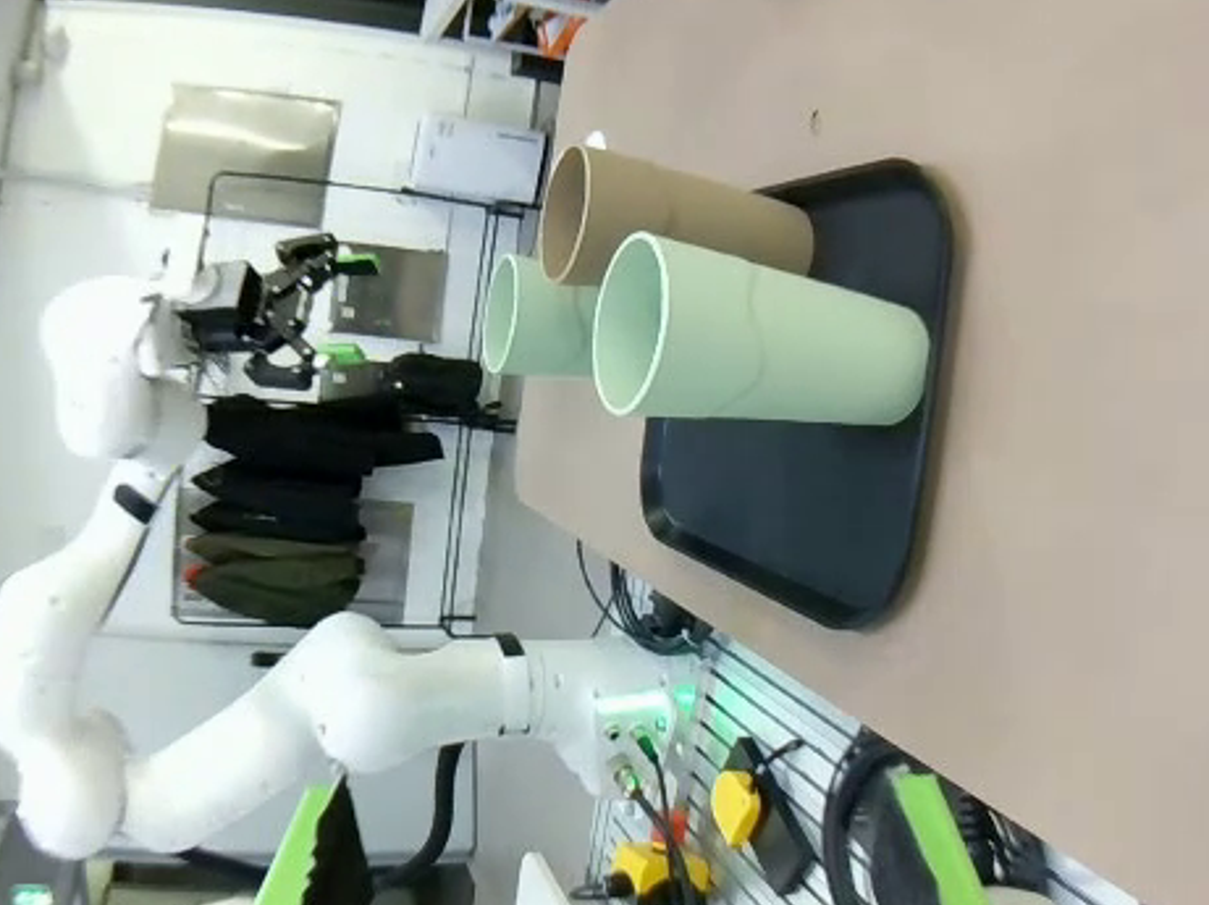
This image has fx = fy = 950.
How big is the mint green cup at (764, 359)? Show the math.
True size ≈ 17.3 cm
Edges: (596, 314), (917, 401)
Size in the image = √((917 - 596)² + (401 - 314)²) = 333 px
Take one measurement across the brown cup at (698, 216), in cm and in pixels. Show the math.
True size ≈ 16.6 cm
Edges: (544, 216), (806, 216)
Size in the image = 806 - 544 = 262 px
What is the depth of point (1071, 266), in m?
0.382
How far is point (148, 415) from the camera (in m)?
0.803
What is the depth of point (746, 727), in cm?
89.3
